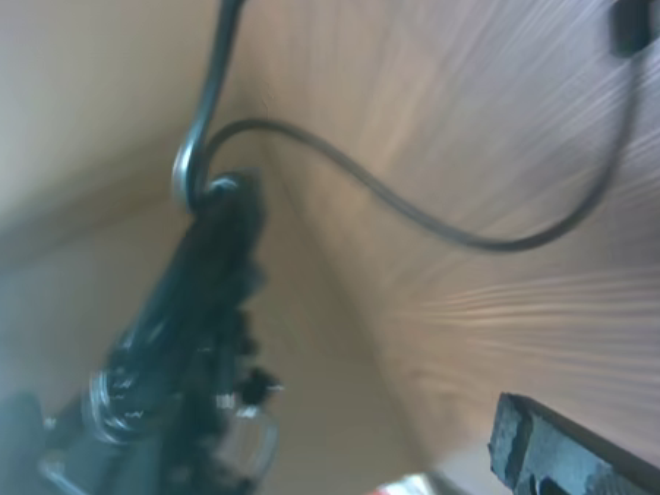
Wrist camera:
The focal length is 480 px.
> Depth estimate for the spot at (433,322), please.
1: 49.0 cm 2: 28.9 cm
1
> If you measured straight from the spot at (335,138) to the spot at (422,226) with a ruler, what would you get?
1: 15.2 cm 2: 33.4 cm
1
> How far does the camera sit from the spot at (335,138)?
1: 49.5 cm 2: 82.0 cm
1
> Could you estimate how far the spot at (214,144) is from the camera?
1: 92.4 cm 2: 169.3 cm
1
